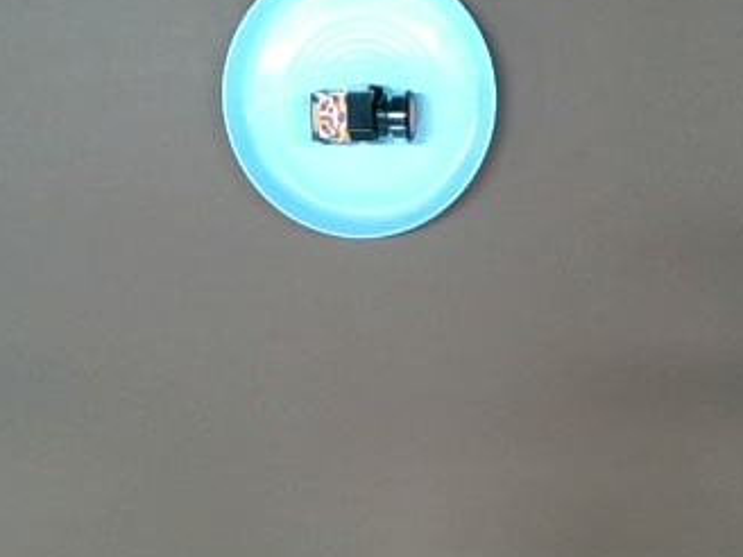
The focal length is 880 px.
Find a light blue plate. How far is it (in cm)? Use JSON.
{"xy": [345, 21], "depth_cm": 58.5}
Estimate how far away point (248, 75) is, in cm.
59.3
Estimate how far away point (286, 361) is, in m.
0.646
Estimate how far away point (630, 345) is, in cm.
62.4
